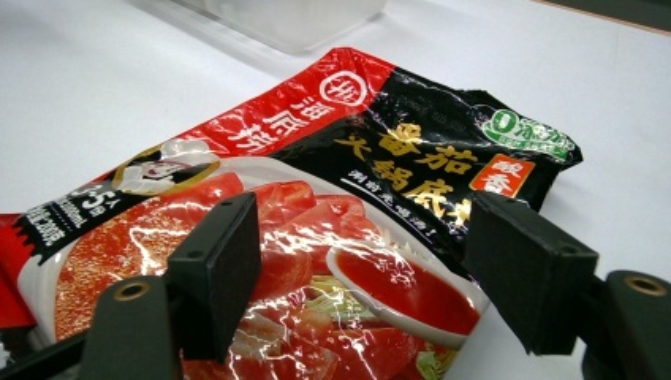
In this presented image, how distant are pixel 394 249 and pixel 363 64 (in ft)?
0.41

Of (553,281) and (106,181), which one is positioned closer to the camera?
(553,281)

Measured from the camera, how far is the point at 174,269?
0.06 meters

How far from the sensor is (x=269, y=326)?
89 mm

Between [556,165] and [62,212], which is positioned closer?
[62,212]

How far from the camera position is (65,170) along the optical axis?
0.18m

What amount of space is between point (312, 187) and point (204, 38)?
222 millimetres

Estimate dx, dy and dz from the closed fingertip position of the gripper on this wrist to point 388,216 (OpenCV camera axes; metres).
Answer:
(0.010, 0.003, 0.011)

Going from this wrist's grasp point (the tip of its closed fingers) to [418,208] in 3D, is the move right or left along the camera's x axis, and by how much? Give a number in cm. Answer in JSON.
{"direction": "right", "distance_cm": 2.3}

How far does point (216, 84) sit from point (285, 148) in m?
0.12

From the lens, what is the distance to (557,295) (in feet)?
0.21

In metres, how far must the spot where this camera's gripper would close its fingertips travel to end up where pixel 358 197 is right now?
0.01

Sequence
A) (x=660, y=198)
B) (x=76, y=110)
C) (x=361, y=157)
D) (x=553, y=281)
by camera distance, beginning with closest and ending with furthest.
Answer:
(x=553, y=281) → (x=361, y=157) → (x=660, y=198) → (x=76, y=110)

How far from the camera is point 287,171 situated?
0.13m

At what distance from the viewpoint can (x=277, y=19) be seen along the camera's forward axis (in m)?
0.25

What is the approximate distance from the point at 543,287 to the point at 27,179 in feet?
0.75

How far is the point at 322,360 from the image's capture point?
87 mm

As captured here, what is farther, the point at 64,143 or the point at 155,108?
the point at 155,108

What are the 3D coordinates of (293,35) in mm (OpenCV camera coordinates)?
(-31, -114, 254)

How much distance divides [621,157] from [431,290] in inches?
6.99

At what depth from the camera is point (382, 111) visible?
0.18 m

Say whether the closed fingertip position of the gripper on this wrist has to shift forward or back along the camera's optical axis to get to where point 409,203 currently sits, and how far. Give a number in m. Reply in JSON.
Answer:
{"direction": "forward", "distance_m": 0.021}

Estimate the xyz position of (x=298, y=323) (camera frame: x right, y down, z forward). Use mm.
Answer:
(-10, 35, 91)

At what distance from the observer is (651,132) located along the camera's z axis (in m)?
0.22

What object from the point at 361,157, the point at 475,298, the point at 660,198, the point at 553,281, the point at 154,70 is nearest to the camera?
the point at 553,281

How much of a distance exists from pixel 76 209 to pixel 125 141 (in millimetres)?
102

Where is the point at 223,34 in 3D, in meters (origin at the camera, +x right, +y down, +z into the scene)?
(-0.093, -0.131, 0.289)
